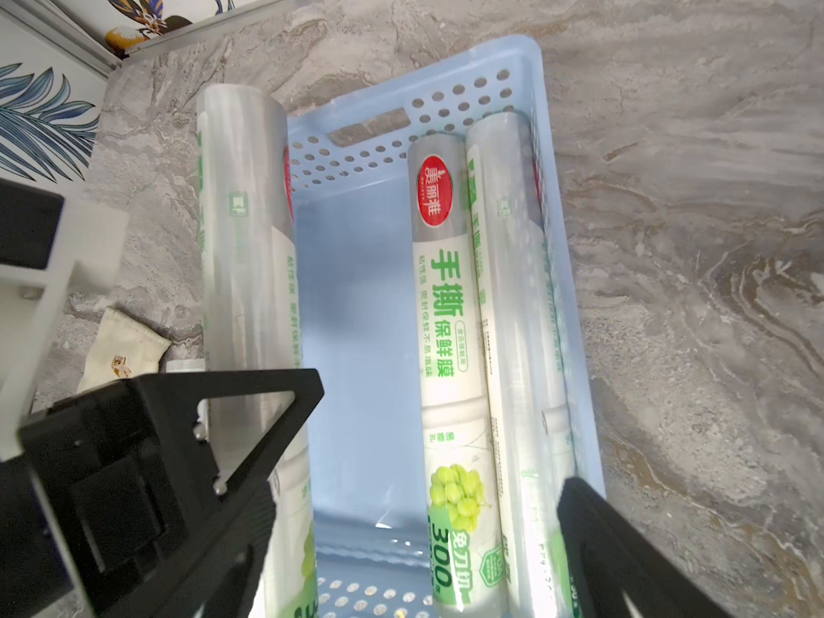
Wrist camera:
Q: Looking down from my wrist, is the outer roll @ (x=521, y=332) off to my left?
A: No.
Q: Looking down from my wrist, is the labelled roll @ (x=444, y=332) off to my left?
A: No.
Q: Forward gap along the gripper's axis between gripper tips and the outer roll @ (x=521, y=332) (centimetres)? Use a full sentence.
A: Ignoring sideways offset, the outer roll @ (x=521, y=332) is ahead of the fingertips along the tool axis by 12.7 cm.
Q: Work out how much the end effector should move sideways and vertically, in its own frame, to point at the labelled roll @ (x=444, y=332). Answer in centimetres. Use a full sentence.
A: The in-plane displacement from the gripper axis to the labelled roll @ (x=444, y=332) amounts to 1.3 cm right and 3.2 cm down.
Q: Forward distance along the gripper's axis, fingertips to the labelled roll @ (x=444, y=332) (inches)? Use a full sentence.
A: The forward offset of the labelled roll @ (x=444, y=332) from the gripper's fingertips along the gripper's pointing direction is 5.5 in.
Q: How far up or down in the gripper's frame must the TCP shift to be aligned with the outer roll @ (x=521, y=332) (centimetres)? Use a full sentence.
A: The up/down offset of the outer roll @ (x=521, y=332) from the tool axis, in the gripper's frame, is 2.5 cm down.
